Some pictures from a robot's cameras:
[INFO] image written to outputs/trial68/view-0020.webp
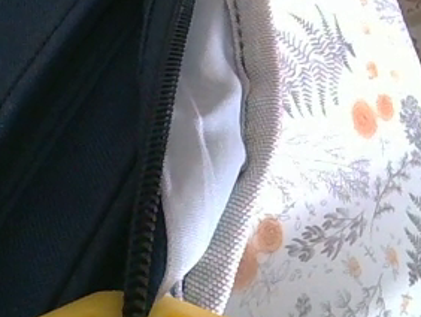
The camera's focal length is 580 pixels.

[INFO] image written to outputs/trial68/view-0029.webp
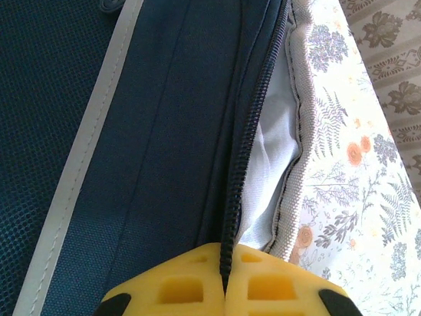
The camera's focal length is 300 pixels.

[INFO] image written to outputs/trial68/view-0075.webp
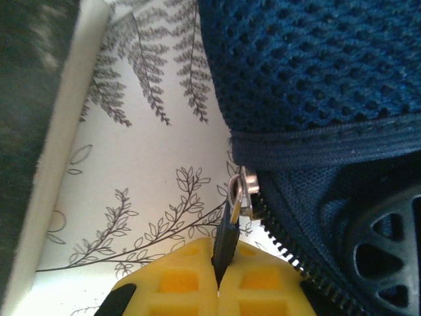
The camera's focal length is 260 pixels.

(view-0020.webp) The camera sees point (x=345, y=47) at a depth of 58 centimeters.
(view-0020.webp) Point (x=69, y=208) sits 12 centimeters from the camera.
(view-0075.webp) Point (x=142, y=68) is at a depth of 8 centimeters.
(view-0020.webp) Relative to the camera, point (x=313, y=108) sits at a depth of 54 centimeters.
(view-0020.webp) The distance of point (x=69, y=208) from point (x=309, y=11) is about 48 centimeters.
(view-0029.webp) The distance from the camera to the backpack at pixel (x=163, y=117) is 12 centimeters.
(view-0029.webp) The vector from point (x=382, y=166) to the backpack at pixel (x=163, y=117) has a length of 50 centimeters.
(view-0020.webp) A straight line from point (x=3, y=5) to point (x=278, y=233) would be 38 centimeters long.
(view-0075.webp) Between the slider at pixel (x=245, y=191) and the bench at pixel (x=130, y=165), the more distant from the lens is the bench.
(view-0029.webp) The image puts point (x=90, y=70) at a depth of 13 centimeters.
